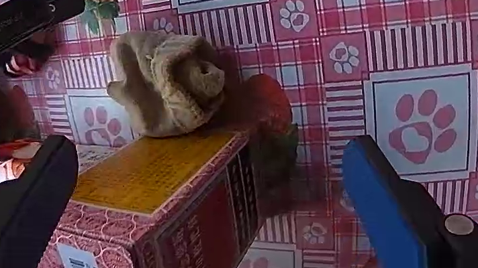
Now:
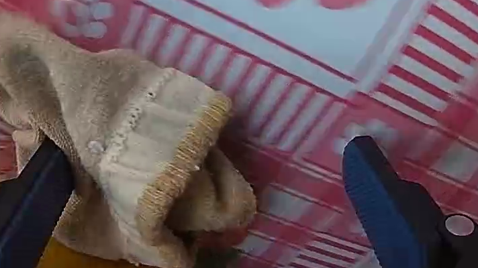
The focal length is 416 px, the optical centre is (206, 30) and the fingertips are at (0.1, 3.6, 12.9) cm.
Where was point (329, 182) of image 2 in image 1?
[297, 46]
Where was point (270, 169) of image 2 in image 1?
[269, 56]
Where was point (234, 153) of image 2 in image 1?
[238, 58]
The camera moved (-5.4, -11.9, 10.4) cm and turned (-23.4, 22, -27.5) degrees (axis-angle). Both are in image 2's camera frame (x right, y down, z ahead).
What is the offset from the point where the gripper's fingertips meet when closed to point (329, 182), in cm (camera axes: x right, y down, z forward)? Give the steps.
Same point in image 1: (297, 46)
Lens distortion: noticeable, but triangulation still works here
Corrected for the turn = (297, 46) rotated by (23.4, -22, 27.5) degrees = (164, -122)
Parallax in y = -122 − 182 = -304 px
Pixels from centre = -122 − 30 = -152 px
Depth = (focal length × move down − pixels from centre × move ahead) / parallax = (416 × (-11.9) − (-152) × 10.4) / (-304) = (-4950.4 − (-1580.8)) / (-304) = -3369.6 / (-304) = 11.1 cm
Right of the camera ≈ 3.6 cm
Down from the camera ≈ 4.4 cm
Offset = (right, down, depth) − fingertips = (3.6, 4.4, 11.1) − (0.1, 3.6, 12.9) = (3.5, 0.8, -1.8) cm
Is that point where the fingertips would close? maybe
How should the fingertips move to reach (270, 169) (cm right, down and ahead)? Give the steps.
Same point in image 1: (269, 56)
Lens distortion: small
Corrected for the turn = (269, 56) rotated by (23.4, -22, 27.5) degrees = (133, -128)
Parallax in y = -128 − 169 = -297 px
Pixels from centre = -128 − 30 = -158 px
Depth = (focal length × move down − pixels from centre × move ahead) / parallax = (416 × (-11.9) − (-158) × 10.4) / (-297) = (-4950.4 − (-1643.2)) / (-297) = -3307.2 / (-297) = 11.1 cm
Right of the camera ≈ 1.8 cm
Down from the camera ≈ 3.9 cm
Offset = (right, down, depth) − fingertips = (1.8, 3.9, 11.1) − (0.1, 3.6, 12.9) = (1.7, 0.3, -1.8) cm
Is that point where the fingertips would close? yes
